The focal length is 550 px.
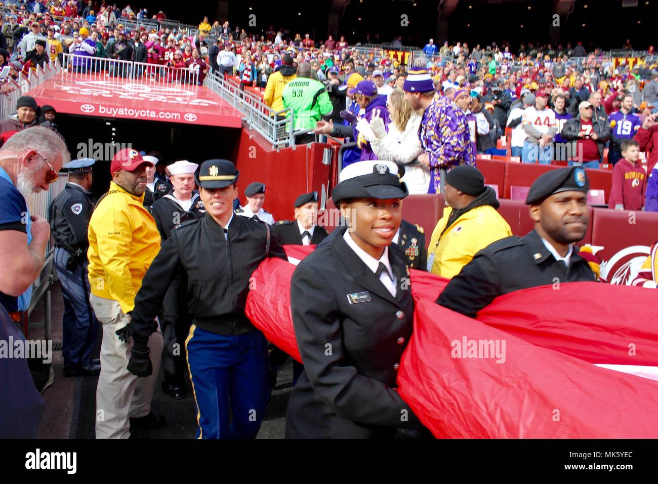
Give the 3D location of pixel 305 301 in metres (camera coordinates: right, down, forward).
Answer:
(-0.09, 0.23, 2.16)

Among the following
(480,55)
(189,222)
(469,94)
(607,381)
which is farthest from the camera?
(480,55)

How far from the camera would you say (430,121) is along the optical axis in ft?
15.3

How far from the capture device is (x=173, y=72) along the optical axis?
72.0 ft

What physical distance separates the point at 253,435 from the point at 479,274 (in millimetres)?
1971

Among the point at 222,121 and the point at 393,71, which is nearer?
the point at 222,121

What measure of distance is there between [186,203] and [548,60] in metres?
34.3

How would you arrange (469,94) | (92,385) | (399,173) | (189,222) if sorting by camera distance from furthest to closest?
(469,94)
(92,385)
(189,222)
(399,173)

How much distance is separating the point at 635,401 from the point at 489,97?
1573 cm

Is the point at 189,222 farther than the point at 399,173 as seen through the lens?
Yes

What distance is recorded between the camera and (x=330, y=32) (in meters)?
44.0

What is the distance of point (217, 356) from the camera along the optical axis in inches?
139

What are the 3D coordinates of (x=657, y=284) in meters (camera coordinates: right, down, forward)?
(2.52, 0.32, 4.23)

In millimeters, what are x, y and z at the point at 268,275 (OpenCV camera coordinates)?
(-382, 208, 3465)

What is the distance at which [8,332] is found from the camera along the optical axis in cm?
201

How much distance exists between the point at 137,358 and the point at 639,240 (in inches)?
232

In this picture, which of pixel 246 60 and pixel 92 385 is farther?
pixel 246 60

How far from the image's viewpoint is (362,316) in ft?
7.15

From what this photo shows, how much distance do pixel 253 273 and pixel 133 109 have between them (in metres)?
12.9

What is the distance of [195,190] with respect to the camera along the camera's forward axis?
7.66 m

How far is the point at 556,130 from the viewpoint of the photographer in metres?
10.2

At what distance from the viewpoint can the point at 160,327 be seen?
581 cm

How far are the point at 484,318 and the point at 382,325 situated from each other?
1.88 feet
